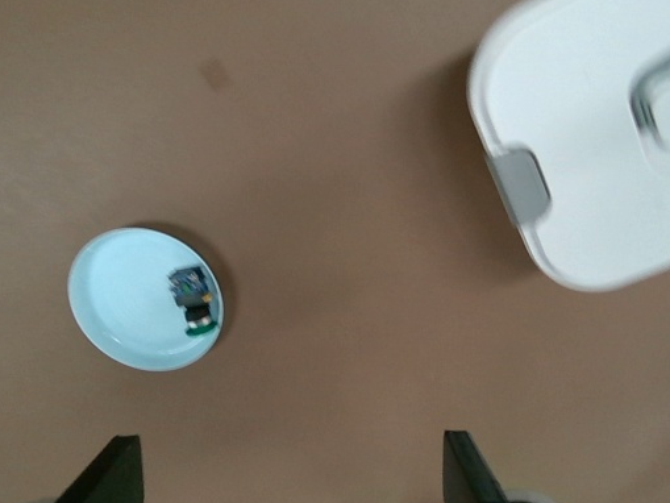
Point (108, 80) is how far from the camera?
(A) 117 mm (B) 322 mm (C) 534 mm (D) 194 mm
C
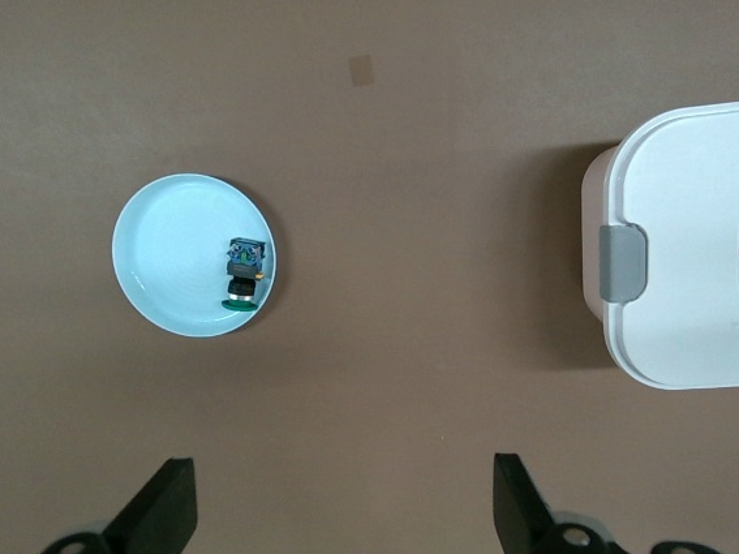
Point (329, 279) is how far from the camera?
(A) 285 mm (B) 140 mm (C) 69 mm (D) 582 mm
D
